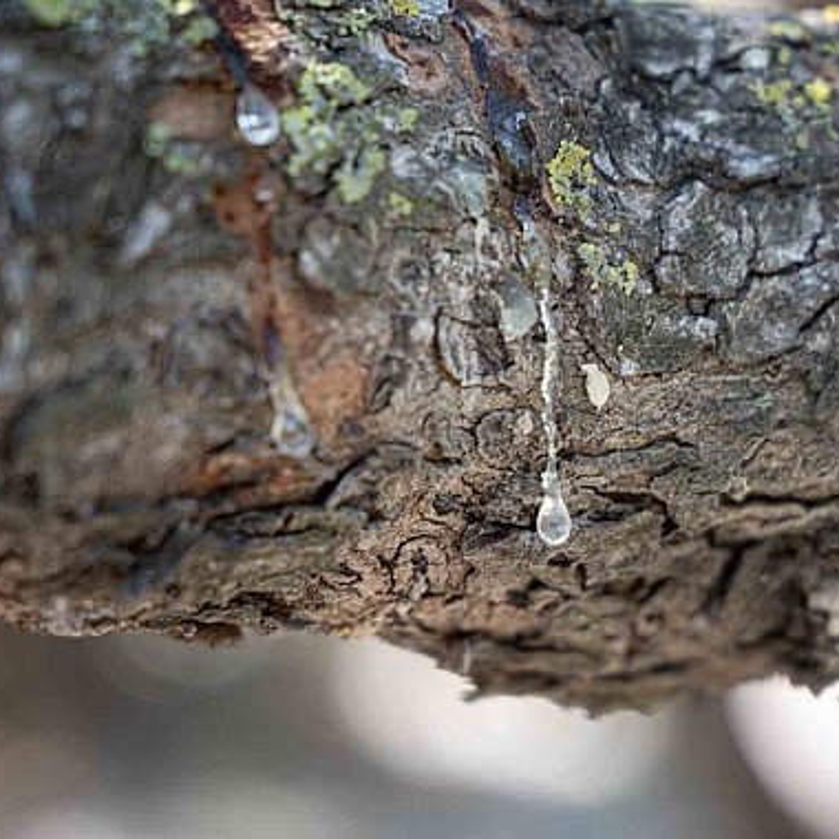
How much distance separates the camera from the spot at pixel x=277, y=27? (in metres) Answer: 0.256 m.
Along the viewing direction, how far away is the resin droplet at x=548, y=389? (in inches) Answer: Estimated at 10.6 in.
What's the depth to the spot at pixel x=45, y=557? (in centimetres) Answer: Looks like 24.8 cm.
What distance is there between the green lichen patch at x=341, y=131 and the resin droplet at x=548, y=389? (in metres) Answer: 0.045 m
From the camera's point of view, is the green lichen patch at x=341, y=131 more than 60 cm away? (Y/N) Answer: N
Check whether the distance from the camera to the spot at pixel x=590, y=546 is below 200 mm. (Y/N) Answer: N
